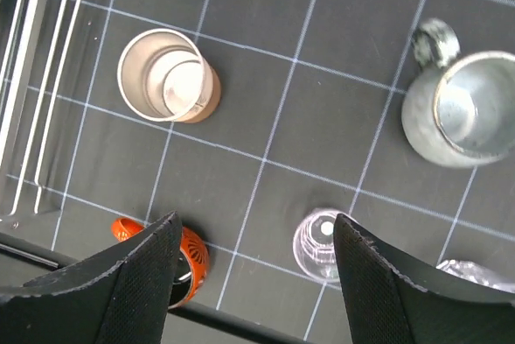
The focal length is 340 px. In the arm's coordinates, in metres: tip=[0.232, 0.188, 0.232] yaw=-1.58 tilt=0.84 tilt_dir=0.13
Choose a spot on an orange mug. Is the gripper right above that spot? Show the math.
Orange mug: pixel (192, 268)
Going straight down, the gripper lands at: (290, 188)
Offset right in the picture ≈ -0.088 m
Offset up in the picture ≈ -0.075 m
Picture right, in the arm's axes = (cos(yaw), sin(yaw)) = (cos(-1.58), sin(-1.58)) = (-0.009, -1.000)
Picture up, in the arm's axes = (-sin(yaw), cos(yaw)) = (1.000, -0.009)
Move = offset right * picture right + offset up * picture up = -0.088 * (-0.009, -1.000) + (-0.075) * (1.000, -0.009) = (-0.074, 0.089) m
New position = tip + move = (0.232, 0.188) + (-0.074, 0.089) = (0.158, 0.277) m
Distance to move = sqrt((-0.074)^2 + 0.089^2) = 0.116 m
Lined up (within 0.02 m)? 0.116 >= 0.02, so no
